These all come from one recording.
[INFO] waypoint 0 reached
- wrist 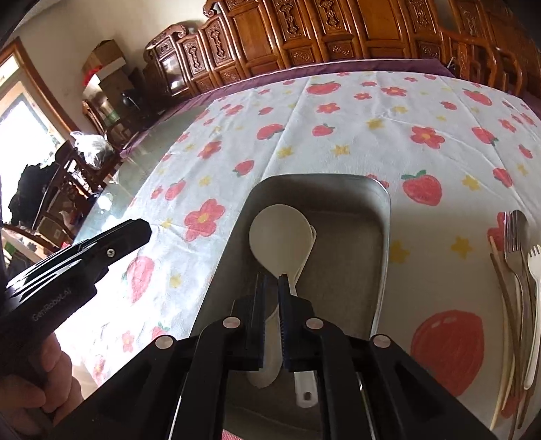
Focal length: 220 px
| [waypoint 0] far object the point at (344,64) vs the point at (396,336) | The point at (344,64). |
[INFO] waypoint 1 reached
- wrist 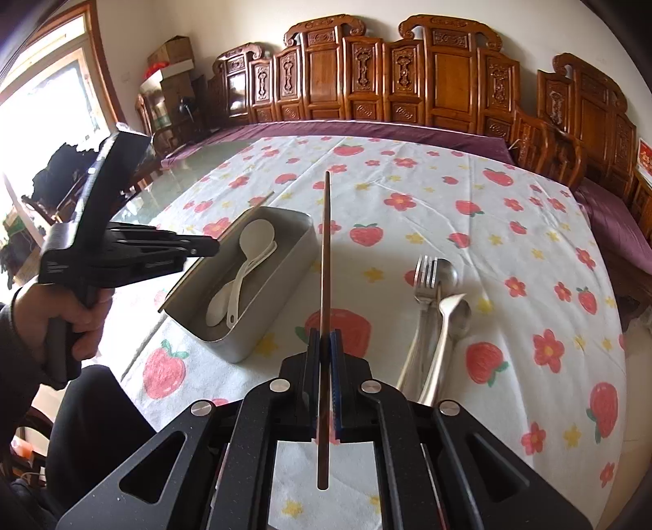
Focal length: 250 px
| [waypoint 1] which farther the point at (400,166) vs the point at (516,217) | The point at (400,166). |
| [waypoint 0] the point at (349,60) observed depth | 31.5 inches. |
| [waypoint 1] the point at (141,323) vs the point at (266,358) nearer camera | The point at (266,358). |
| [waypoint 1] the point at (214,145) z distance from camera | 35.4 inches. |
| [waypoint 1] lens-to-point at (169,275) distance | 14.7 inches. |
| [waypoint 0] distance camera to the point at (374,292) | 6.1 inches. |
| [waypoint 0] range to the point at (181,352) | 2.6 inches. |
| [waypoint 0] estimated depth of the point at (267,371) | 5.6 inches. |
